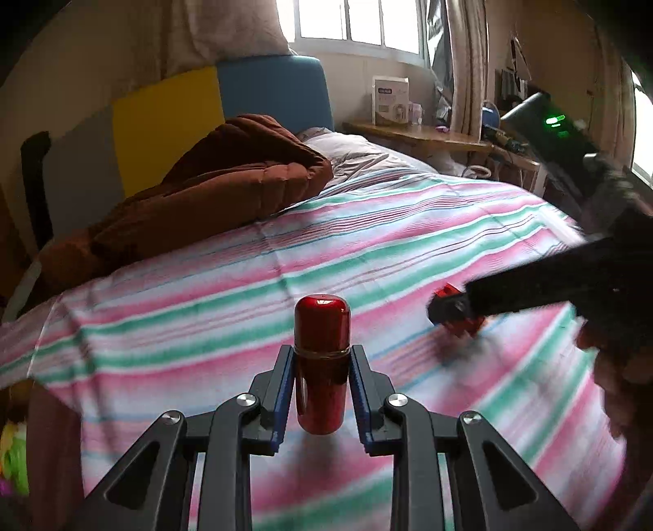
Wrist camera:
**Question:** Give me the range from the camera to the point at (x=253, y=407). Give it in metres.
**Answer:** 0.073

**Question:** distance the point at (x=394, y=170) and the point at (x=107, y=236)
Give it in metres.
**Answer:** 0.495

**Question:** What's the range from the camera to the point at (x=296, y=239)? Give it in metres.
**Answer:** 0.277

